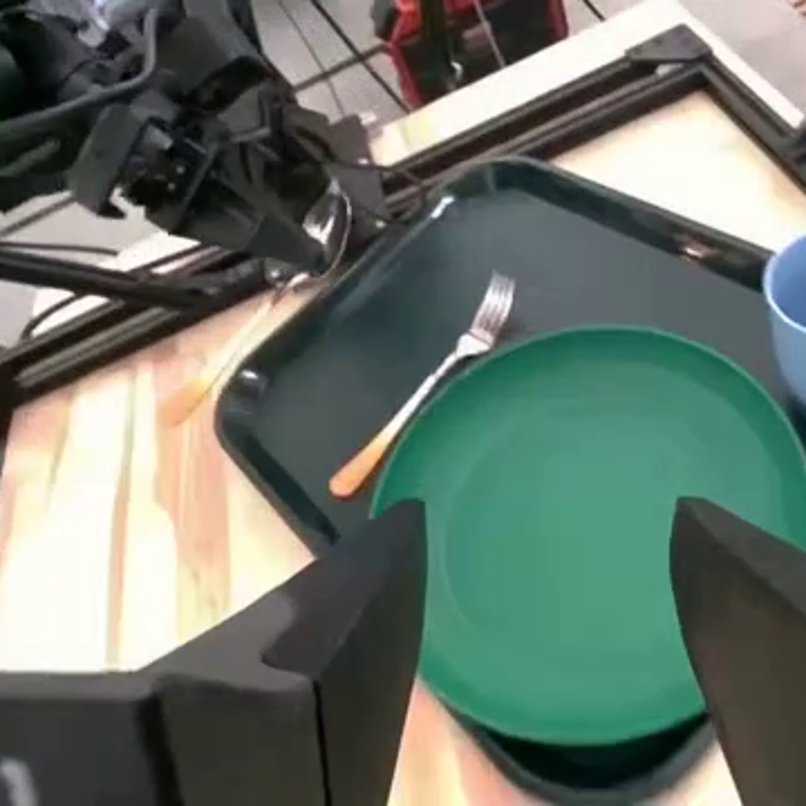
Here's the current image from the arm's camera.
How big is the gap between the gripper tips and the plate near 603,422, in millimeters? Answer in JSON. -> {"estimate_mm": 368}
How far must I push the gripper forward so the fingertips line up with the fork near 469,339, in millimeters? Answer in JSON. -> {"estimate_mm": 441}
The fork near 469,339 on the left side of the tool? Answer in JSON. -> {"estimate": true}
